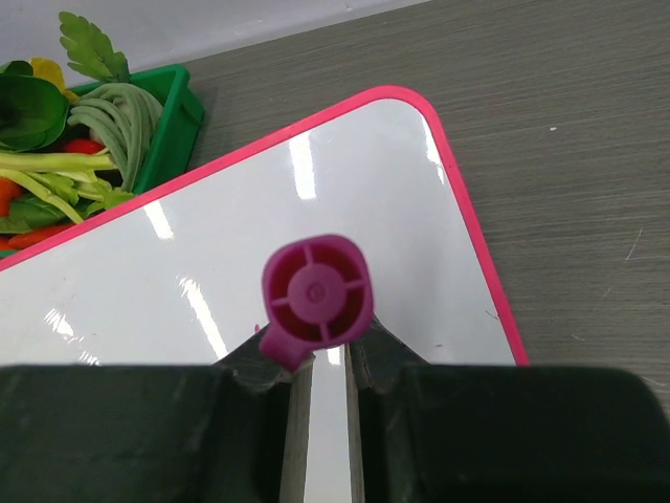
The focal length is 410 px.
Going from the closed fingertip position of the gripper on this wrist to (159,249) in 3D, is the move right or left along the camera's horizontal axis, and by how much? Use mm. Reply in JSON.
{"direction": "left", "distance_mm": 89}

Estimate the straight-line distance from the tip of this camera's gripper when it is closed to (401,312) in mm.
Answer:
59

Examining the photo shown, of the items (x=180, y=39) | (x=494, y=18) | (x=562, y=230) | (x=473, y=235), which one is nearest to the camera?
(x=473, y=235)

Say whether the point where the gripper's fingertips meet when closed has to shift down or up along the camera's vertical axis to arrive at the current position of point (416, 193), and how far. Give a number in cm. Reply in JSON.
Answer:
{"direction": "up", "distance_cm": 4.4}

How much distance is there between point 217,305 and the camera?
0.702 feet

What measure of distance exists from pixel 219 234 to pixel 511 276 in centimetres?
22.0

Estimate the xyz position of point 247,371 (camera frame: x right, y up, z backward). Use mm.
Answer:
(-17, -22, -76)

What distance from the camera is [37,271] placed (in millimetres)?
228

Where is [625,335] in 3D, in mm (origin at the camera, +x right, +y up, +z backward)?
(193, -56, -270)

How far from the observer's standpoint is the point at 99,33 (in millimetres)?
471

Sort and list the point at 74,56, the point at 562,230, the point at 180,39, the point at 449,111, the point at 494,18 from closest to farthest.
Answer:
the point at 562,230 < the point at 449,111 < the point at 494,18 < the point at 74,56 < the point at 180,39

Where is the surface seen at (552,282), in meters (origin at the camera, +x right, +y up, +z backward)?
(0.158, -0.023, -0.299)

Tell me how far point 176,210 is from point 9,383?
18.7cm

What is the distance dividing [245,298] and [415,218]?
9.4 centimetres

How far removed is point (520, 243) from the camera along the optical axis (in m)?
0.32

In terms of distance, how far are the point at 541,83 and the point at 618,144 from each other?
0.294ft

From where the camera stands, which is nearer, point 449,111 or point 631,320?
point 631,320

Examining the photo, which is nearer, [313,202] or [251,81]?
[313,202]

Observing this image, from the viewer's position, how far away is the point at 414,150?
0.608 ft

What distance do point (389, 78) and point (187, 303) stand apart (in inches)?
13.04

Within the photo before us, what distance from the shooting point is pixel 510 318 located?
19.0 centimetres

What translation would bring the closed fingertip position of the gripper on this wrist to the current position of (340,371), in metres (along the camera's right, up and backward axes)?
(0.005, -0.039, -0.044)

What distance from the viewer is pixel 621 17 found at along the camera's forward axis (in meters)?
0.37

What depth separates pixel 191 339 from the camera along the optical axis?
0.732ft

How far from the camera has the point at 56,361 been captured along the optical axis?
238mm

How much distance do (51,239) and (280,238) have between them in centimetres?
13.1

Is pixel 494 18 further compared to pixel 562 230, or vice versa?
pixel 494 18
